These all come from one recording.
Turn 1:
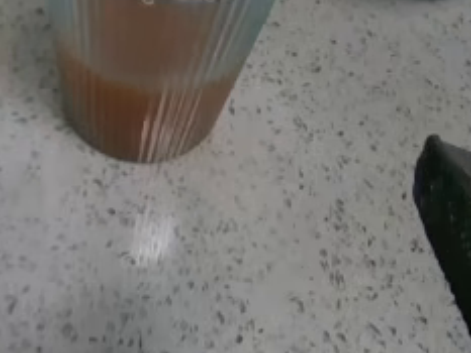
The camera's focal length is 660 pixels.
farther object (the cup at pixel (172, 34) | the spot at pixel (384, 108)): the spot at pixel (384, 108)
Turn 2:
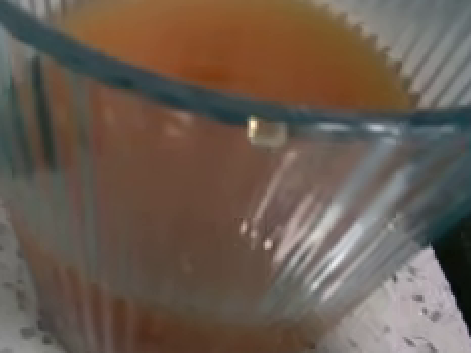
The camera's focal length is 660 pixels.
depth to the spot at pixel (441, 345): 0.159 m
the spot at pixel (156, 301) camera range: 0.085 m
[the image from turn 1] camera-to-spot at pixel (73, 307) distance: 0.238 m
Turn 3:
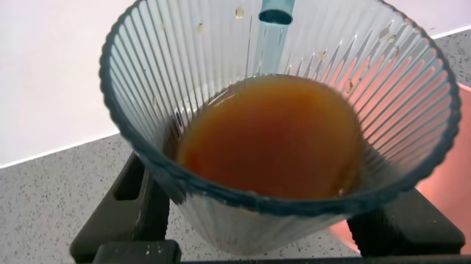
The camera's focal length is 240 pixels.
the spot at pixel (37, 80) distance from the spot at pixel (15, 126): 0.101 m
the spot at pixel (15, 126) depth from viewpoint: 0.314 m
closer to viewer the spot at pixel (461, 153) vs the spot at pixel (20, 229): the spot at pixel (461, 153)
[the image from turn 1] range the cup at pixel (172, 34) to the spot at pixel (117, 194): 0.090 m
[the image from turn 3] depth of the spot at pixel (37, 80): 0.262 m
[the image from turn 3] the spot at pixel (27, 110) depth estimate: 0.294 m
